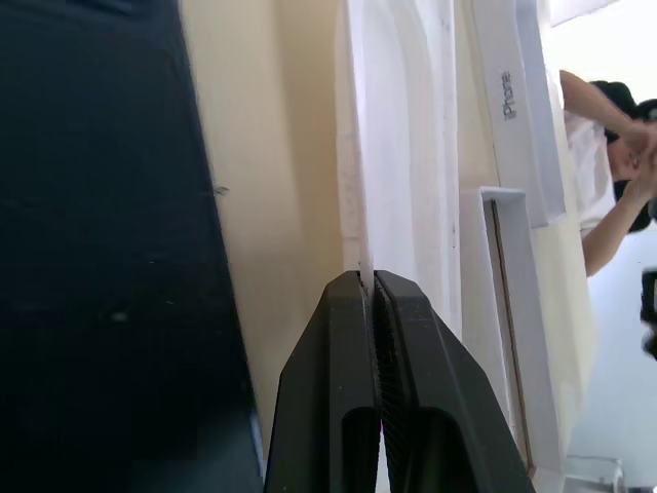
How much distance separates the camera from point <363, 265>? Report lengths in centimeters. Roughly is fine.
~9 cm

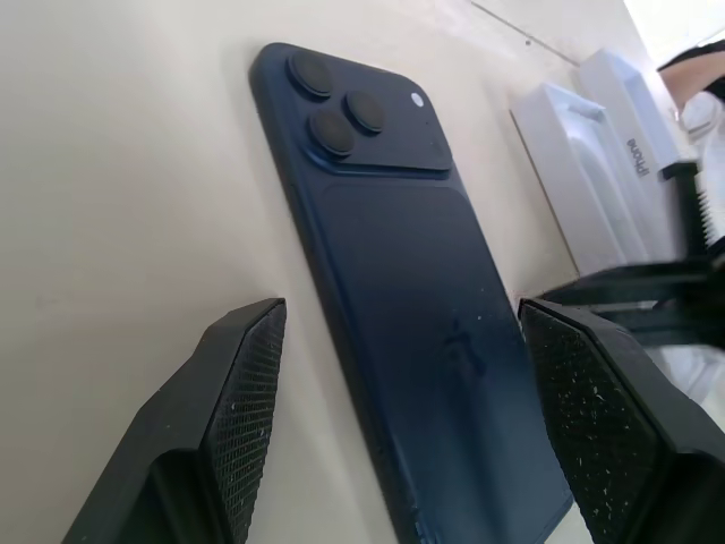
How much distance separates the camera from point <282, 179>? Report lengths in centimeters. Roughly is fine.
~12 cm

